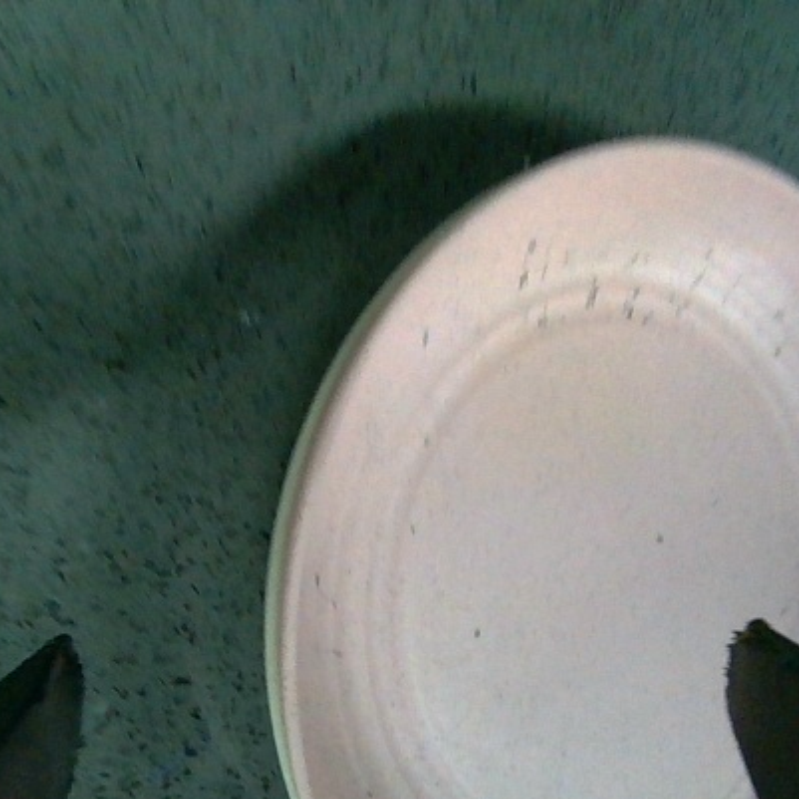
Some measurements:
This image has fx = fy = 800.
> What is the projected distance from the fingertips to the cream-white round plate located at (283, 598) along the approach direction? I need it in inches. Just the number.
1.8
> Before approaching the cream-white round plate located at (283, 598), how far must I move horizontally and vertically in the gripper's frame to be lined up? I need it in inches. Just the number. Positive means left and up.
[0.7, -1.0]
